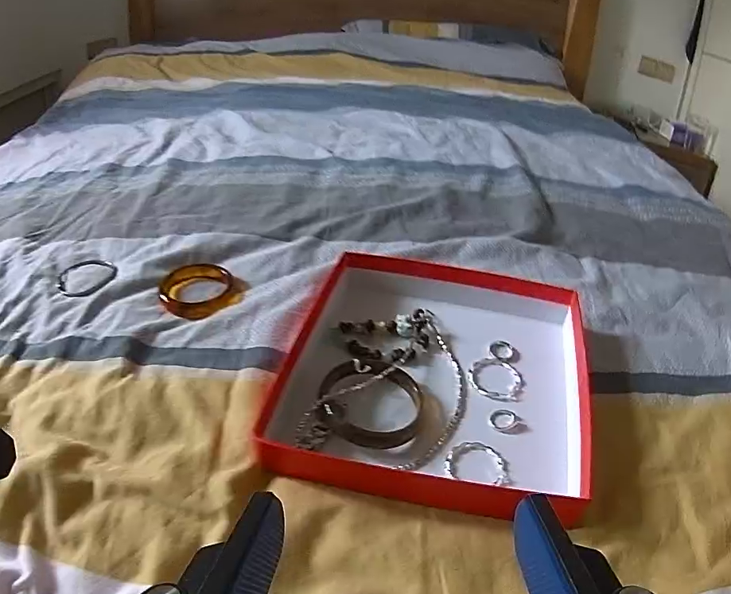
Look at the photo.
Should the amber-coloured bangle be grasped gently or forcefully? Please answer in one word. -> Gently
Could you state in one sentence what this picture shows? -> The picture shows an assortment of jewellery on a striped bed, with some pieces inside an open box and others lying beside it.
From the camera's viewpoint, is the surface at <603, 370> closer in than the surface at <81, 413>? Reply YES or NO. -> NO
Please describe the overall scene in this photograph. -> The photograph shows a bed with a striped cover in yellow, grey, blue and white, set against a wooden headboard. An open box with red edges and a white interior rests on the bed and holds several pieces of jewellery, while an amber-coloured ring-shaped item and a thin dark hoop lie on the cover beside it. Two dark gripper fingers are visible at the bottom edge of the view.
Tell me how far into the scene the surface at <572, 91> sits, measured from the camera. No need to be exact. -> It's about 1.69 m away.
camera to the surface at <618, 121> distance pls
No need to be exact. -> Roughly 1.68 m.
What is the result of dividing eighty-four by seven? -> Eighty-four divided by seven is twelve.
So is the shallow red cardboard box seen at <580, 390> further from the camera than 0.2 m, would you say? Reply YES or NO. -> YES
